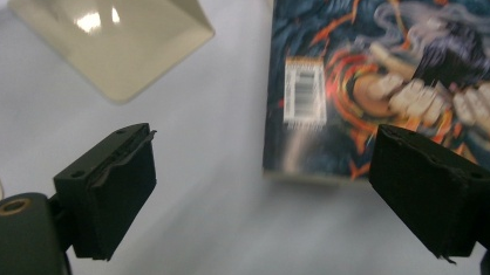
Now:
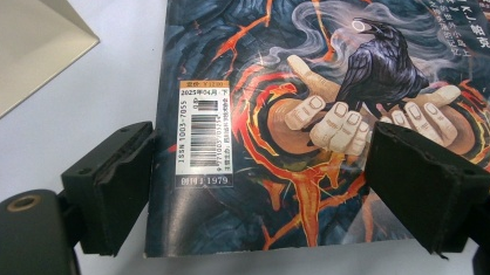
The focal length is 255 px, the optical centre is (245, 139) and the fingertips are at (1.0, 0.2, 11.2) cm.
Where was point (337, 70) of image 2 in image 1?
[413, 57]
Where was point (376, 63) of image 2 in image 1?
[450, 53]
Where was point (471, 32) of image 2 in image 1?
out of view
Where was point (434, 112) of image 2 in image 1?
out of view
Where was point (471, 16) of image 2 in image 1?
out of view
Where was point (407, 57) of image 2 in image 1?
[481, 50]
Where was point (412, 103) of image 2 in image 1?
[486, 85]
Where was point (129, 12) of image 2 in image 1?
[236, 14]
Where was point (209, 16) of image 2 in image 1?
[307, 13]
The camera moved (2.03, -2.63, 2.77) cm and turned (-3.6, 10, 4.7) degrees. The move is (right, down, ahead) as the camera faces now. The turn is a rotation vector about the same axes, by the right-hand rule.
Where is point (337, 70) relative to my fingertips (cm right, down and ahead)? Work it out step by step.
Same point in image 1: (413, 57)
Lens distortion: small
Without the rotation = (413, 57) rotated by (3.6, -10, -4.7) degrees = (351, 36)
Disparity in y = 36 - 70 = -34 px
Pixels from centre = 36 - 139 = -103 px
Depth = (focal length · move down - pixels from centre · move ahead) / disparity = (255 · (-2.63) - (-103) · 2.77) / (-34) = (-670.65 - (-285.31)) / (-34) = -385.34 / (-34) = 11.3 cm
Right of the camera = (x - centre x) · depth / focal length = (337 - 245) · 11.3 / 255 = 4.1 cm
Down from the camera = (y - centre y) · depth / focal length = (70 - 139) · 11.3 / 255 = -3.1 cm
From the fingertips = (right, down, depth) - fingertips = (4.1, -3.1, 11.3) - (1.0, 0.2, 11.2) = (3.1, -3.3, 0.1) cm
Between the fingers? no
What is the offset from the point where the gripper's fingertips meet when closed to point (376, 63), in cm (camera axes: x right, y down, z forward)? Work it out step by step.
Same point in image 1: (450, 53)
Lens distortion: small
Without the rotation = (450, 53) rotated by (3.6, -10, -4.7) degrees = (382, 32)
Disparity in y = 32 - 63 = -31 px
Pixels from centre = 32 - 139 = -107 px
Depth = (focal length · move down - pixels from centre · move ahead) / disparity = (255 · (-2.63) - (-107) · 2.77) / (-31) = (-670.65 - (-296.39)) / (-31) = -374.26 / (-31) = 12.1 cm
Right of the camera = (x - centre x) · depth / focal length = (376 - 245) · 12.1 / 255 = 6.2 cm
Down from the camera = (y - centre y) · depth / focal length = (63 - 139) · 12.1 / 255 = -3.6 cm
From the fingertips = (right, down, depth) - fingertips = (6.2, -3.6, 12.1) - (1.0, 0.2, 11.2) = (5.2, -3.8, 0.9) cm
Between the fingers? no
